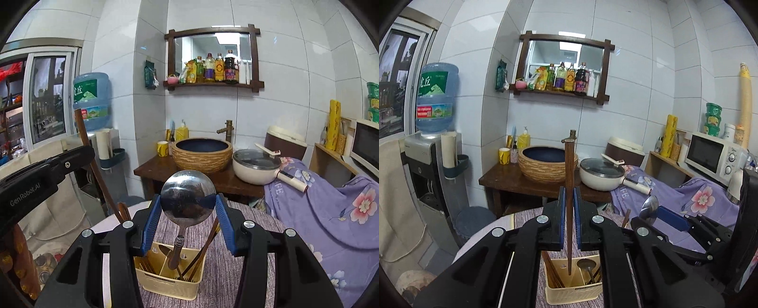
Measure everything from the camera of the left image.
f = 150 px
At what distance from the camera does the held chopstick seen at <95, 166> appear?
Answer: I'd estimate 13.1 centimeters.
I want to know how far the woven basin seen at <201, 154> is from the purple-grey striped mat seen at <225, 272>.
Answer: It's about 56.7 centimeters.
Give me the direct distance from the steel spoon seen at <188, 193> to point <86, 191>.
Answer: About 111.2 centimeters.
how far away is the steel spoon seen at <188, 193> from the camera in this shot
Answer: That's 11.2 centimeters.
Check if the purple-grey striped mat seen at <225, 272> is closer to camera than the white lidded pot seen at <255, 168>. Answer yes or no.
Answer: Yes
